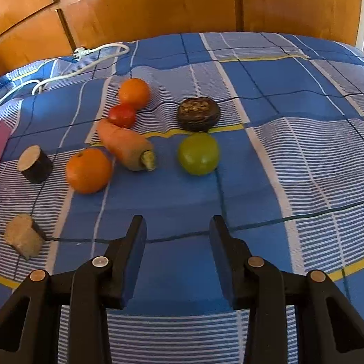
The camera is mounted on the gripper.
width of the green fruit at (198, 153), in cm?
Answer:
My estimate is 3 cm.
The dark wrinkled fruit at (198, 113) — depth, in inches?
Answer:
It's 8 in away.
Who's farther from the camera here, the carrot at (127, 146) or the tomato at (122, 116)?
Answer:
The tomato, I'd say.
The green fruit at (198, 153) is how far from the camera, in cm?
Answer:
Its depth is about 16 cm.
